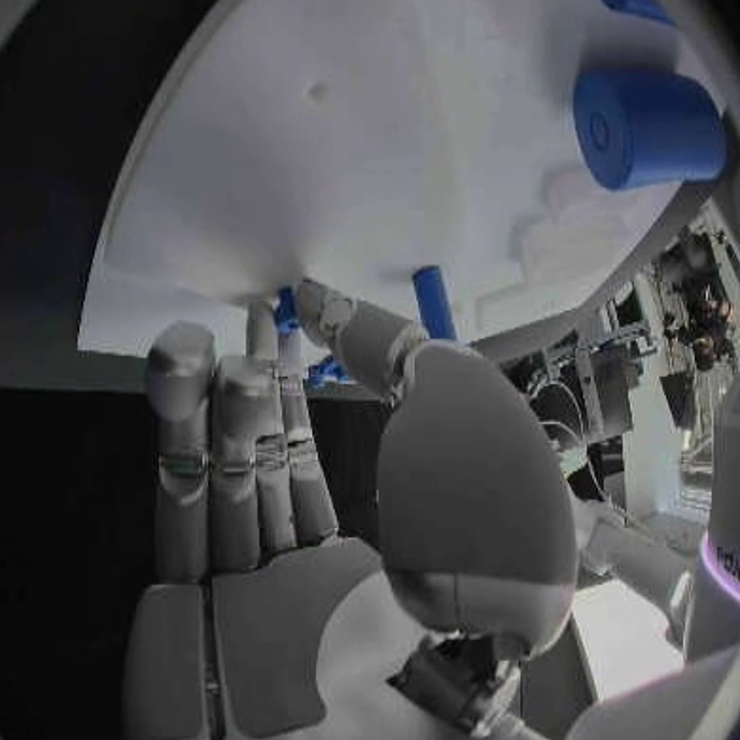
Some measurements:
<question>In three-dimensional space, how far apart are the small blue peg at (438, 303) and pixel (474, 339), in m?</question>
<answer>0.258 m</answer>
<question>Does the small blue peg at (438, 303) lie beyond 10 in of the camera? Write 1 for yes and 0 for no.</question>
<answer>0</answer>
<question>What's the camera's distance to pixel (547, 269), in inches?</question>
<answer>6.7 in</answer>
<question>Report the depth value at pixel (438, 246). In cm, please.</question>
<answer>12.3 cm</answer>
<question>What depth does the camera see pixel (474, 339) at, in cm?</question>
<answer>35.2 cm</answer>
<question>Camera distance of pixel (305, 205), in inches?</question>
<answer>3.0 in</answer>
